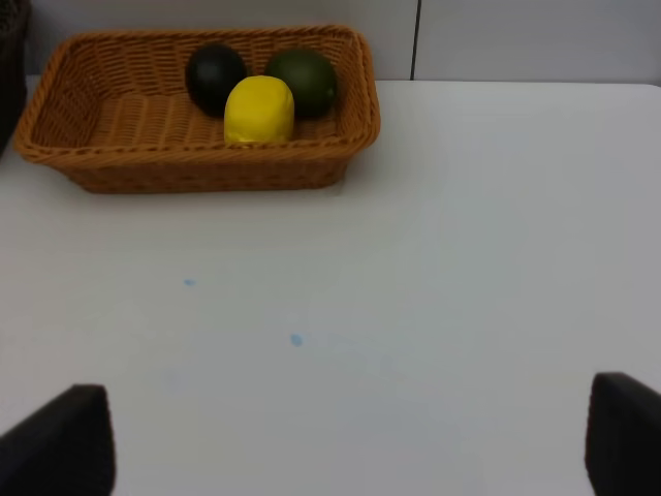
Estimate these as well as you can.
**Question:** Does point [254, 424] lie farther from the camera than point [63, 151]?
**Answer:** no

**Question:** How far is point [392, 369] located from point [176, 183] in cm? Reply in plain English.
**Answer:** In the real scene, point [392, 369] and point [176, 183] are separated by 24.4 cm, point to point.

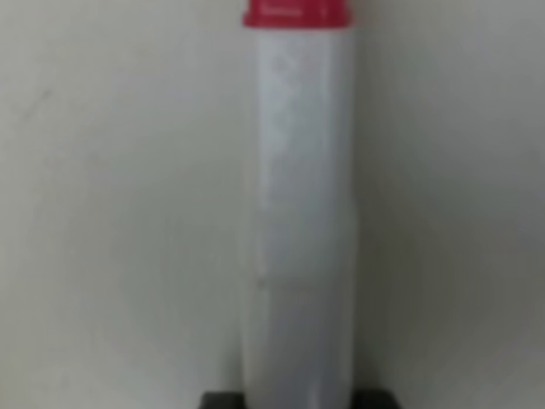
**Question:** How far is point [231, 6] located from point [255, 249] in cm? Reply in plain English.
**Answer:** In the real scene, point [231, 6] and point [255, 249] are separated by 3.4 cm, point to point.

